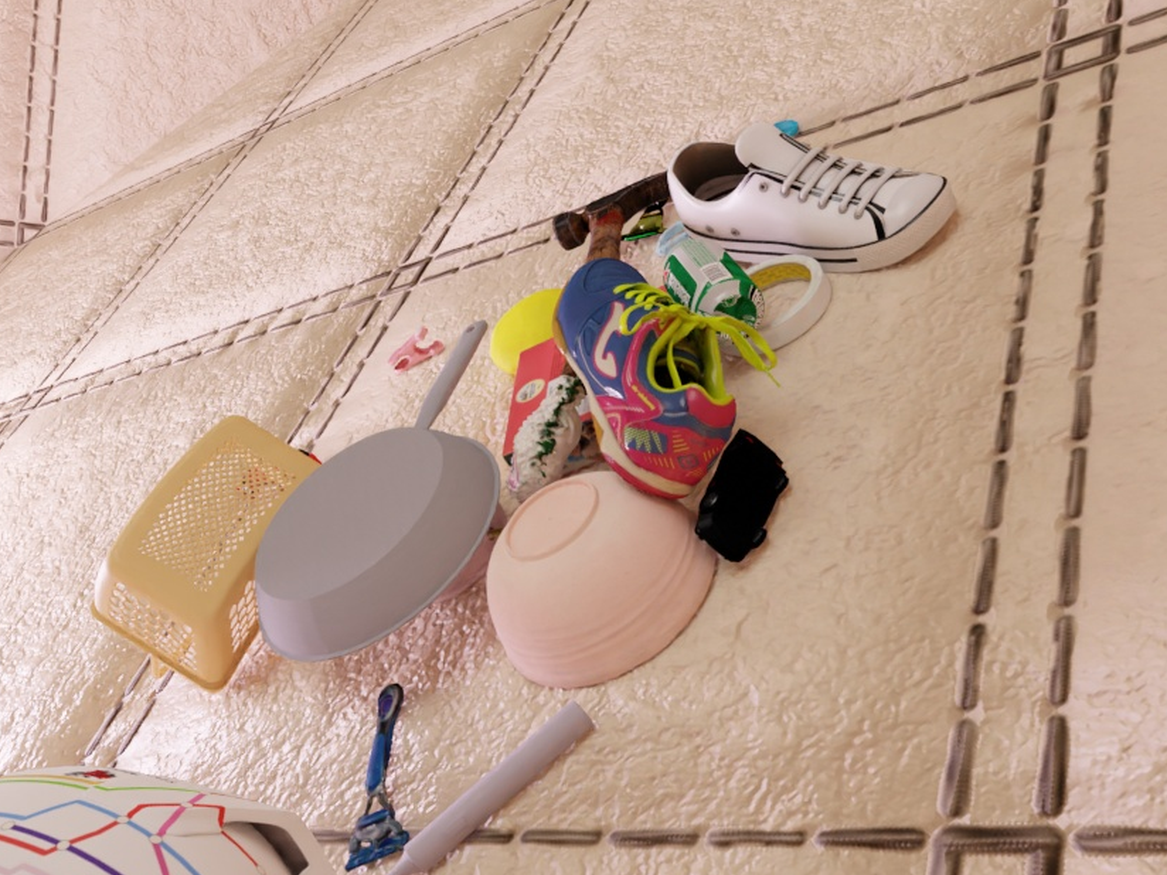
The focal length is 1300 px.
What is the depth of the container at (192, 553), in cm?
102.7
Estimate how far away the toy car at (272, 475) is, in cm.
118.8
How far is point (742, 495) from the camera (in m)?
0.78
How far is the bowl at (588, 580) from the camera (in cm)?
81.0
